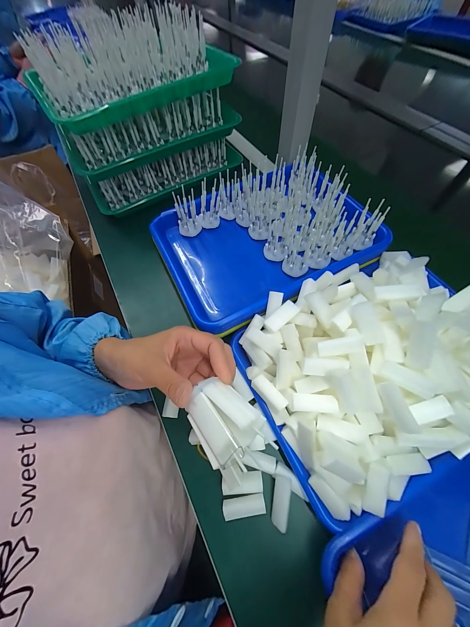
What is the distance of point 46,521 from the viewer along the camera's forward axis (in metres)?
0.154

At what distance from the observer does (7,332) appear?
236 millimetres

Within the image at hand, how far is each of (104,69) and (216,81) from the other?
186 millimetres

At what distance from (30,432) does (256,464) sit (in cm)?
21.8

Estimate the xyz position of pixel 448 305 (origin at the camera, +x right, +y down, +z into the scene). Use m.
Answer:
(0.248, -0.010, 0.274)

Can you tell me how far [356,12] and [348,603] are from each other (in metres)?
1.824

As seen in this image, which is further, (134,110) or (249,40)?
(249,40)

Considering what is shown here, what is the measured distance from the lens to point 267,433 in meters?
0.278

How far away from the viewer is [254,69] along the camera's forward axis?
1110mm

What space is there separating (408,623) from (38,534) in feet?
0.851

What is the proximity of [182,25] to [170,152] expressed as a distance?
0.783ft

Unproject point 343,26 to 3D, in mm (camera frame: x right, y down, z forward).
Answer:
(491, -1294, 1065)

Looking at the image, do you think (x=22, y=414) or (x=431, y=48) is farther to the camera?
(x=431, y=48)

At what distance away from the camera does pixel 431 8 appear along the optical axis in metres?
1.043

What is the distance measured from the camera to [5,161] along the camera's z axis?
0.708 metres

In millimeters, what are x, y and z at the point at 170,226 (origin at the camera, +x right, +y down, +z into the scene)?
(-114, -153, 417)

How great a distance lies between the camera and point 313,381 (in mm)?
262

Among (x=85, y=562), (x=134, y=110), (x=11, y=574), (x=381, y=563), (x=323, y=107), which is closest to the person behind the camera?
(x=11, y=574)

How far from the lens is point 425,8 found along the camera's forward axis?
103.5 centimetres

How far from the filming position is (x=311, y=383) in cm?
26.0

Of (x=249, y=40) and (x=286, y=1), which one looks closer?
(x=249, y=40)

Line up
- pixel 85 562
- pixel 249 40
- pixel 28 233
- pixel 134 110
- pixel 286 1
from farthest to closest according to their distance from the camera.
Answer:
pixel 286 1
pixel 249 40
pixel 28 233
pixel 134 110
pixel 85 562

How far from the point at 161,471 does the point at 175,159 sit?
0.571 metres
